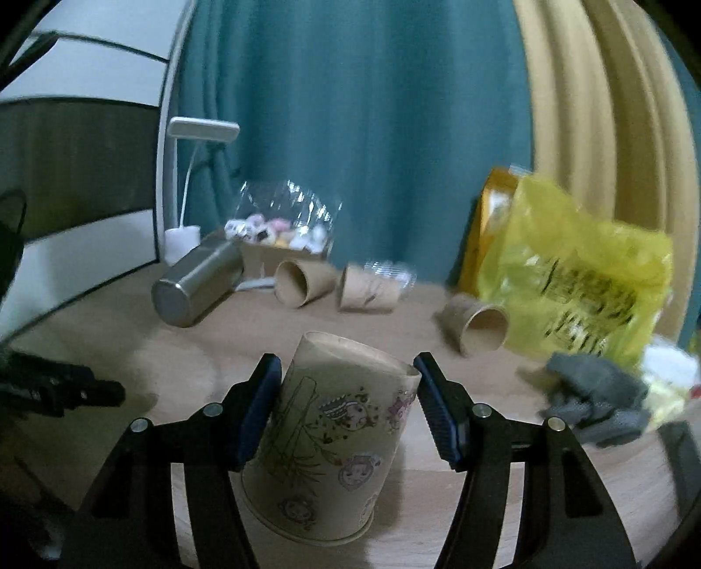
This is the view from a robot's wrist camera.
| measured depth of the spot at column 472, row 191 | 46cm. |
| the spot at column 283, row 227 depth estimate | 51cm. |
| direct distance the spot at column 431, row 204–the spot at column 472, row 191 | 9cm. |
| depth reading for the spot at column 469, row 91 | 39cm. |
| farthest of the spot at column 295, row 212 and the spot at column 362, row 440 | The spot at column 295, row 212. |
